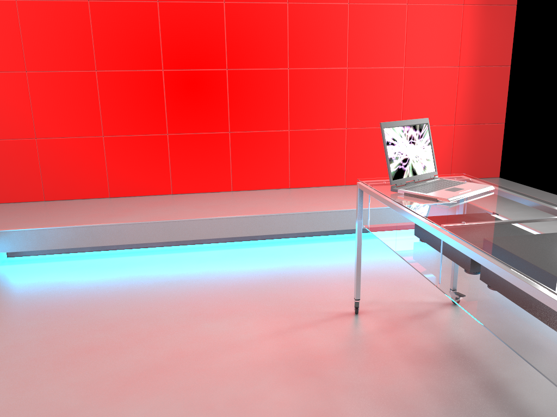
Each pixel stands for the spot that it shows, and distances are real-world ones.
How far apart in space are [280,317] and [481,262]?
4.25 feet

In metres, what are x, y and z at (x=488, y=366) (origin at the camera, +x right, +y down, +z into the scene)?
(0.86, 0.65, 1.98)

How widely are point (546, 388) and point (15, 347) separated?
88.0 inches

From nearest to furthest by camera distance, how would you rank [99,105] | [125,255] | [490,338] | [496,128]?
[490,338]
[125,255]
[99,105]
[496,128]

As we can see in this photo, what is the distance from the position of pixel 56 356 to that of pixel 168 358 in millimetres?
496

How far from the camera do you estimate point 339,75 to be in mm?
4015

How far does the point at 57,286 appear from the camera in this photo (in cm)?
284

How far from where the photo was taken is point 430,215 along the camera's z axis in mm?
1656

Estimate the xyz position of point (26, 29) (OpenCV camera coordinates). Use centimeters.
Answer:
(-185, -132, 354)

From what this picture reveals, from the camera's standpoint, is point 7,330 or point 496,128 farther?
point 496,128

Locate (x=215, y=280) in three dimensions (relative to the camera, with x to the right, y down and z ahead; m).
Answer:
(-0.38, 0.43, 2.88)

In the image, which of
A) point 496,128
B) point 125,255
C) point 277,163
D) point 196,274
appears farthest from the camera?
point 496,128

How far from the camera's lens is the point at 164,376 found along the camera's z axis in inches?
76.6

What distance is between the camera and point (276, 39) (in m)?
3.86

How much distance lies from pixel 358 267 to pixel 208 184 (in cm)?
200

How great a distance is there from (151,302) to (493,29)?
11.8 ft

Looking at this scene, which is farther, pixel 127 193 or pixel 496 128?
pixel 496 128

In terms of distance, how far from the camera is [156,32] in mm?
3695

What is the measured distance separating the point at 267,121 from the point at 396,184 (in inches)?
85.6

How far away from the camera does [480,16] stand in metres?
4.09

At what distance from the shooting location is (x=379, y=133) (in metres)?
4.20

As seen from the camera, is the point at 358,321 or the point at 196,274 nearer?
the point at 358,321

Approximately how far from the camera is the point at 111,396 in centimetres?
182
